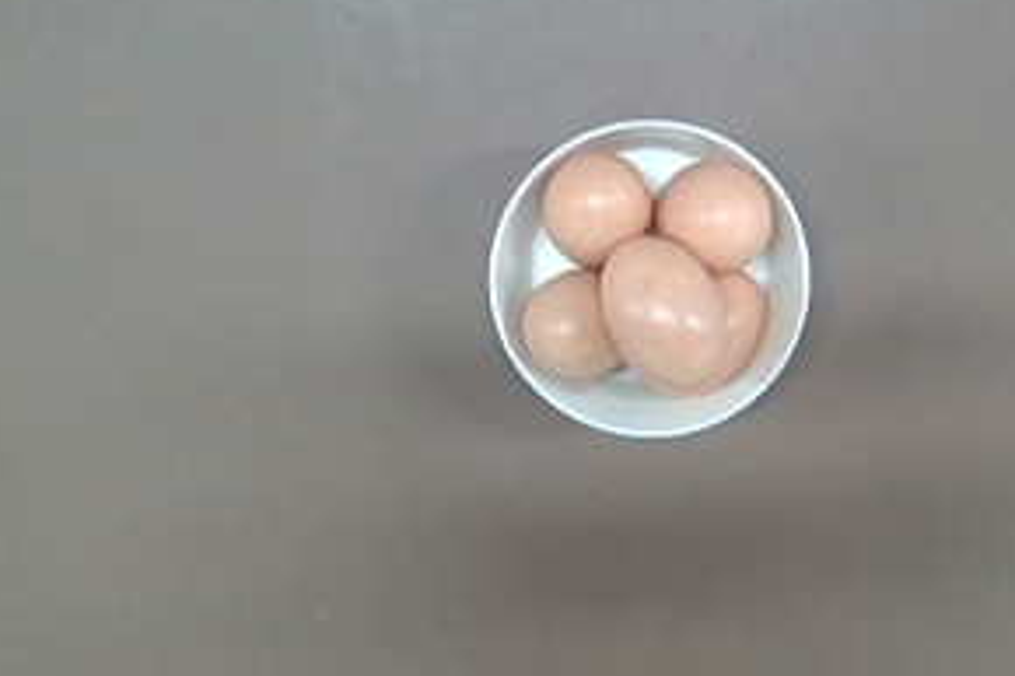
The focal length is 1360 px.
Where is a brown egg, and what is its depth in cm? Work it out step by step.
Pixel: (593, 197)
Endpoints: (549, 238), (636, 173)
Apparent span = √((636 - 549)² + (238 - 173)²) = 109 px
Physical span ≈ 4.0 cm
Depth = focal length × physical span / apparent span = 1360 × 4.0 / 109 = 49.9 cm
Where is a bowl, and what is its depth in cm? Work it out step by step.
Pixel: (617, 401)
Endpoints: (488, 278), (810, 278)
Apparent span = 810 - 488 = 322 px
Physical span ≈ 12.2 cm
Depth = focal length × physical span / apparent span = 1360 × 12.2 / 322 = 51.5 cm
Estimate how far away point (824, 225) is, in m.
0.549
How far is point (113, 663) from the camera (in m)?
0.578
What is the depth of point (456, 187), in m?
0.545
